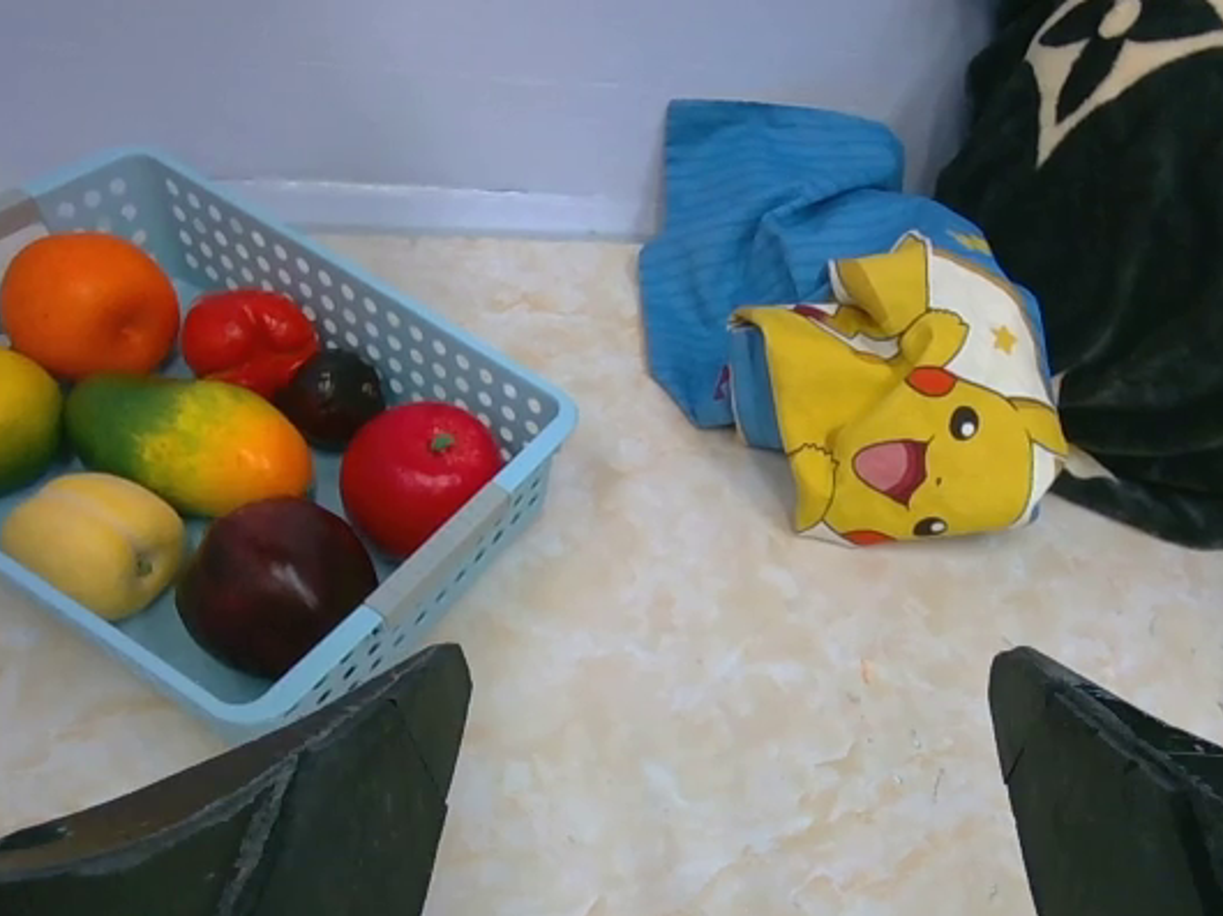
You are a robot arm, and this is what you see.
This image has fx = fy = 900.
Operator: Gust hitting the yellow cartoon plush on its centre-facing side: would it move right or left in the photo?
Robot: right
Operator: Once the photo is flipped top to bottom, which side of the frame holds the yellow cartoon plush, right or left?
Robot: right
